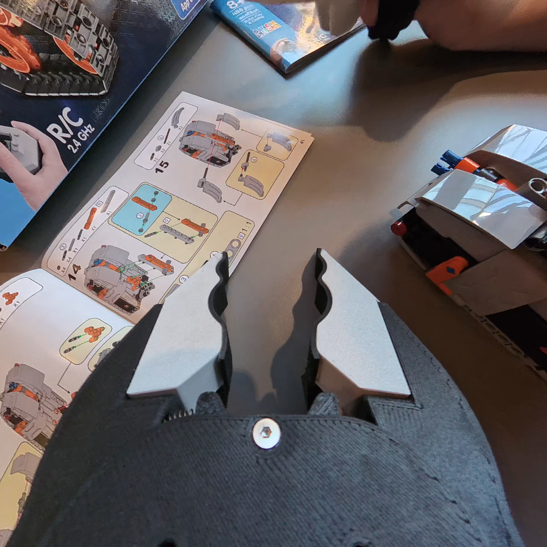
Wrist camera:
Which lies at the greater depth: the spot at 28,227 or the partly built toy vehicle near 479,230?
The spot at 28,227 is further.
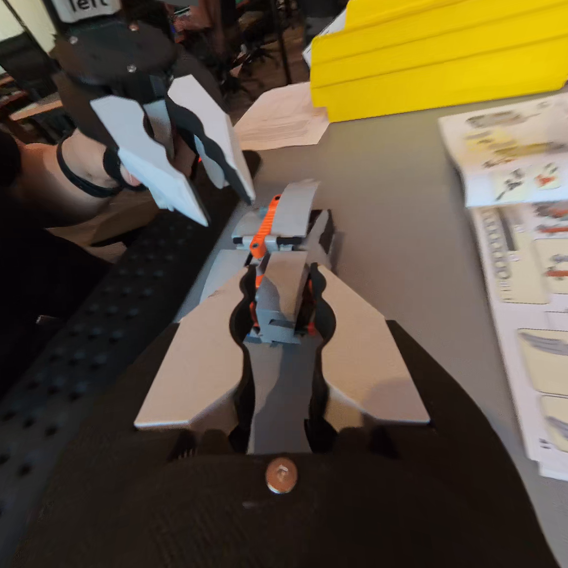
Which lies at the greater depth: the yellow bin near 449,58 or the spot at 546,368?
The yellow bin near 449,58 is further.
